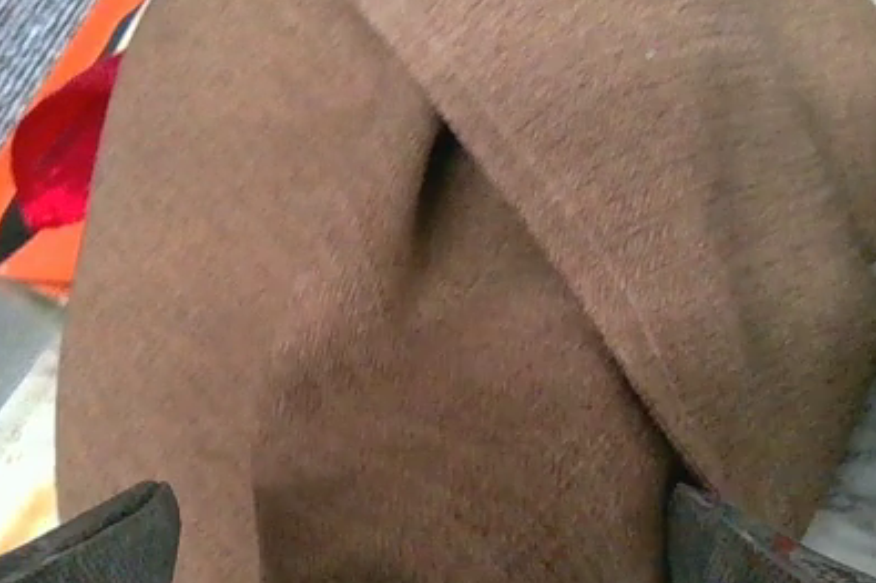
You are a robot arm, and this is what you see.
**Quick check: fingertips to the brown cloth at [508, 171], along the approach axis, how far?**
About 1.9 inches.

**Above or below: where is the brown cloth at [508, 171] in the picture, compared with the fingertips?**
Above.

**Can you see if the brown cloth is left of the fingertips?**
No.

